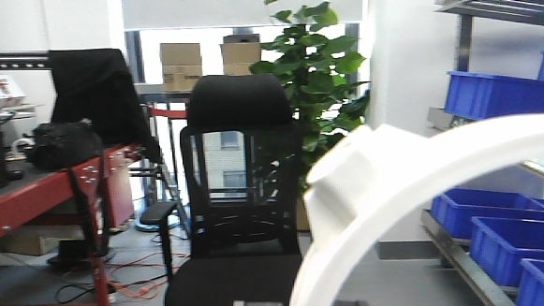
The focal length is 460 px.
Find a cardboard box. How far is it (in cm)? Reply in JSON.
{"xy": [246, 51], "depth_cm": 278.9}
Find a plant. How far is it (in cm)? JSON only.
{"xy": [313, 67], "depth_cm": 278.0}
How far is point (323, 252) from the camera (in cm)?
8.8
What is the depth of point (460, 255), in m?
1.897
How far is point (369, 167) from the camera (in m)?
0.090
